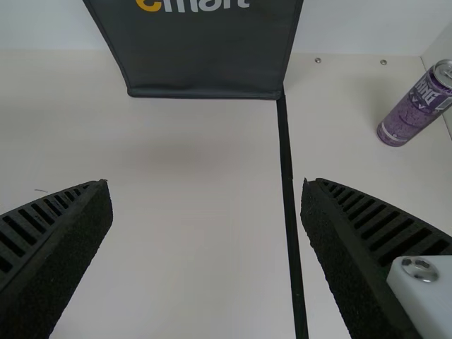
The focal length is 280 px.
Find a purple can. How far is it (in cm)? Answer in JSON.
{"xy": [416, 106], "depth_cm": 41.0}
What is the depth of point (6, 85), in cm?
54.8
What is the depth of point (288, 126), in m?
0.52
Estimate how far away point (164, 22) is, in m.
0.40
